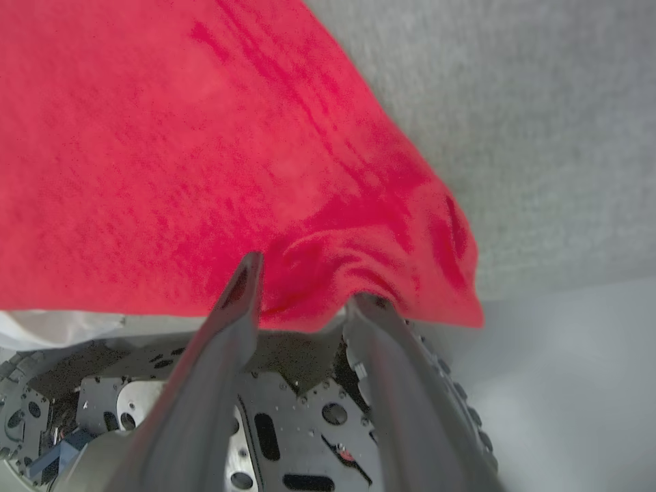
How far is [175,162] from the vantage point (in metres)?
0.108

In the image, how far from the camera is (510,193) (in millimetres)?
96

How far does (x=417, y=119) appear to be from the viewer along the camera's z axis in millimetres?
94

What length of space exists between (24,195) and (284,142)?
0.106 meters

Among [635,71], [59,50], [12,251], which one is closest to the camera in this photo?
[635,71]

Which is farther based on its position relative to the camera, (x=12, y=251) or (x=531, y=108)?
(x=12, y=251)

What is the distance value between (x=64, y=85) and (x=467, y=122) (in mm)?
129

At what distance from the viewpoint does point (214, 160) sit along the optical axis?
10.6 cm

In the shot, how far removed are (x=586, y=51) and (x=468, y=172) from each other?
3.7 cm

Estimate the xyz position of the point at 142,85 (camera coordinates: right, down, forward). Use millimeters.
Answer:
(-59, -52, 101)

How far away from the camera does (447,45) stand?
0.083 meters

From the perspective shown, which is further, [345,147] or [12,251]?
[12,251]

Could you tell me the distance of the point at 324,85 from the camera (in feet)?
0.307

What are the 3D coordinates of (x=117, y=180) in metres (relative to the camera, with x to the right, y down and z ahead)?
(-0.075, -0.023, 0.112)

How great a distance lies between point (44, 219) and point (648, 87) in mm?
190

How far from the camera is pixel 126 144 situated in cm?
10.8

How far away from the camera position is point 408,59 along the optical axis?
86 mm

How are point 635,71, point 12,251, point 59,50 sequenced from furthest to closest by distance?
point 12,251 > point 59,50 > point 635,71

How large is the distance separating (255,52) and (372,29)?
0.033 meters

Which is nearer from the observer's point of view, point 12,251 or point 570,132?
point 570,132

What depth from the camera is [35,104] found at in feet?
0.351

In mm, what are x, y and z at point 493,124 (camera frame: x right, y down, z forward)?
(43, -32, 90)

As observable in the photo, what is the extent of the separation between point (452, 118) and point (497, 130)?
0.039 feet
